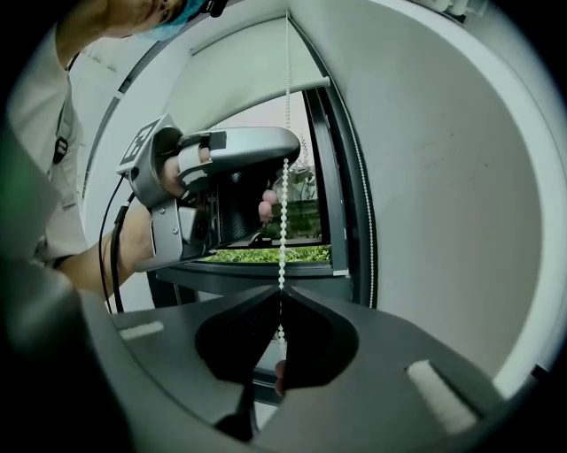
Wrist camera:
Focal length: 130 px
the depth at pixel (x=346, y=195)? -> 26.7 cm
Depth reading at pixel (x=276, y=130)? -> 9.9 cm
Taking pixel (x=214, y=213) as the reference, how far behind it is pixel (x=349, y=268) in depth? -> 12.9 cm
Pixel (x=394, y=136) is it farther from camera than pixel (x=221, y=292)? -> no
Work out how far pixel (x=212, y=276) is from the camera's viewpoint. -> 33.6 cm
